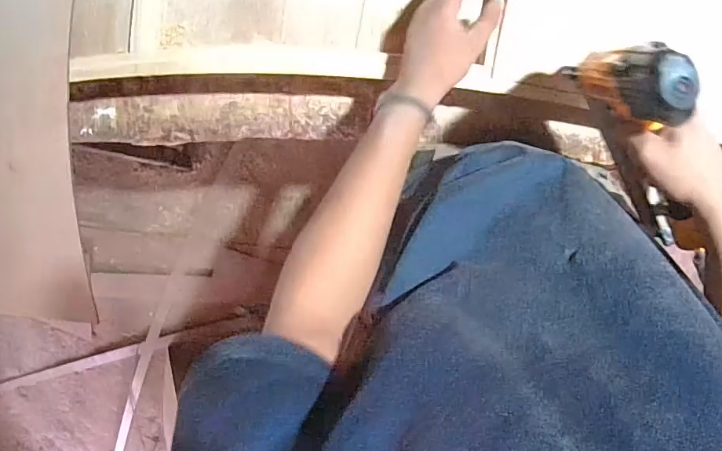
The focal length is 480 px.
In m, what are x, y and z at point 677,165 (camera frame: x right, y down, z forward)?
(0.238, -0.054, 0.311)

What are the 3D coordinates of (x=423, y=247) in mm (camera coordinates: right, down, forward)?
(51, 18, 389)

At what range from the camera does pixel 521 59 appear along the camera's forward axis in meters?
0.501

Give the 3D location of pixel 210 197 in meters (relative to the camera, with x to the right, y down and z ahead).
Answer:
(-0.442, -0.088, 1.362)

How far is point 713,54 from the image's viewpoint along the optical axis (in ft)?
1.563

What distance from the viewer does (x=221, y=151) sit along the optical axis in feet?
4.366

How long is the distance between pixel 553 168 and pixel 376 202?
15.2cm

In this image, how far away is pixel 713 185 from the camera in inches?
11.98

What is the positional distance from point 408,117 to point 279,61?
0.200 metres

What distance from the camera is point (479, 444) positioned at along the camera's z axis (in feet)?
0.669

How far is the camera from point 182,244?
140.0cm

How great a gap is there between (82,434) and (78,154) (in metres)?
1.217

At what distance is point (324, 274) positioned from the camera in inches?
15.49

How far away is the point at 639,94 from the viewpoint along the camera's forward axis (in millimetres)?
303

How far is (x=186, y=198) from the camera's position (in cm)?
136.6

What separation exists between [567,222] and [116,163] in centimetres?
137.2

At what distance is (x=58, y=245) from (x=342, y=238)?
1.363 feet
